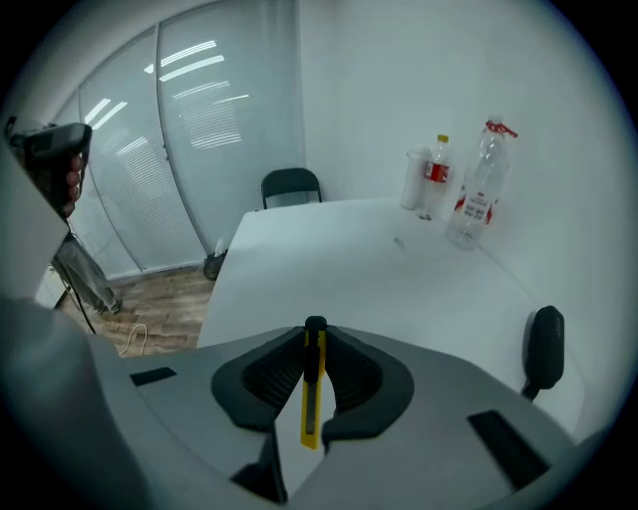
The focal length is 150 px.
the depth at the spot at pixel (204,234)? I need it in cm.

129.9cm

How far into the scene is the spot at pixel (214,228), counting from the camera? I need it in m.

1.290m

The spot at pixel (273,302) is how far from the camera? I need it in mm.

213mm

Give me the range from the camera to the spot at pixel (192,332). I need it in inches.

37.6in

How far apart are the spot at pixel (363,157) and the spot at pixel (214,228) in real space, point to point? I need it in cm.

140.3cm

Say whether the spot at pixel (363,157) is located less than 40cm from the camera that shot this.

no

